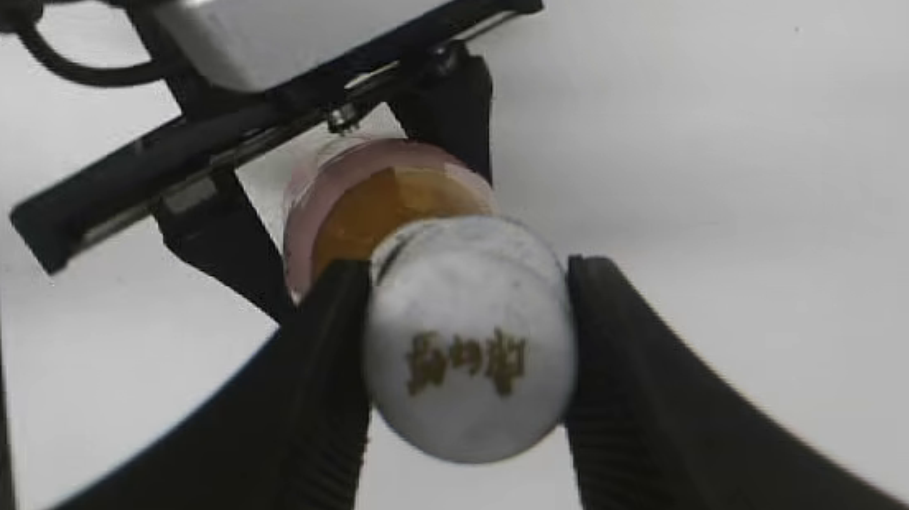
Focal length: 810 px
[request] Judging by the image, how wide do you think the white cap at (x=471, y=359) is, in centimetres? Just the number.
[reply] 2.6
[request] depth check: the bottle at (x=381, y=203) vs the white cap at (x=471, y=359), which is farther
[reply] bottle
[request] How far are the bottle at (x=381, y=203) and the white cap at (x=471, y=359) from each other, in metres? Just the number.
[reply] 0.095
